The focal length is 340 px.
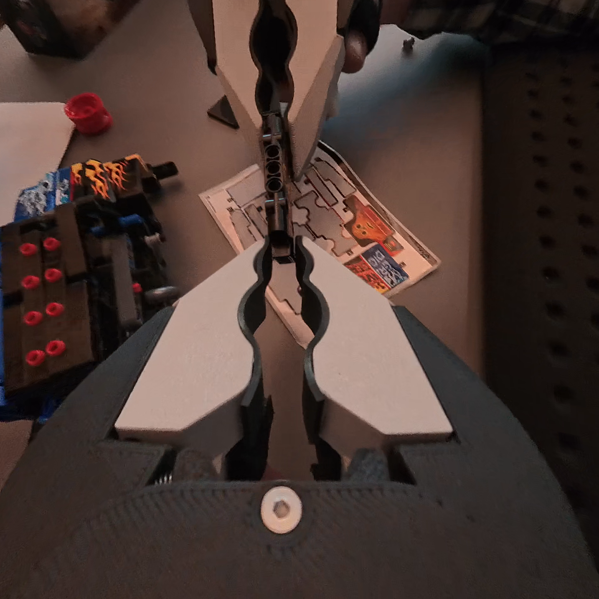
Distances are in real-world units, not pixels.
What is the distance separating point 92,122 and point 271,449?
0.943 ft

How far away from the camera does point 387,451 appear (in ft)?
0.213

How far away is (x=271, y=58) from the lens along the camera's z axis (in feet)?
0.562

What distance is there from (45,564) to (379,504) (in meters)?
0.046

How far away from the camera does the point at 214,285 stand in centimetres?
10.2

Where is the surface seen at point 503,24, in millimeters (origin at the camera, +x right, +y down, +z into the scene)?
(155, -211, 251)

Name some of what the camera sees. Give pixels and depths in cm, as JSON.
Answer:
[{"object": "sticker sheet", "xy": [321, 223], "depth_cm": 23.8}, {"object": "half-built truck", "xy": [69, 266], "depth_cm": 13.3}]

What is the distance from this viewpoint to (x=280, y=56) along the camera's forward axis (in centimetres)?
17.3

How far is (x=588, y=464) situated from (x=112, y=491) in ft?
0.649

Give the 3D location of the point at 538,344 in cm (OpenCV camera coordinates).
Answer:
(12.3, 2.2, 18.4)

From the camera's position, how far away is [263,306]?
4.32 inches

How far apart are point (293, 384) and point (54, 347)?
0.121 metres

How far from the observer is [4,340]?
0.397ft

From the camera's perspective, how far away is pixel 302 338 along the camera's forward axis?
20.8 centimetres

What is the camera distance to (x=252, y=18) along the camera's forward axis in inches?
5.89
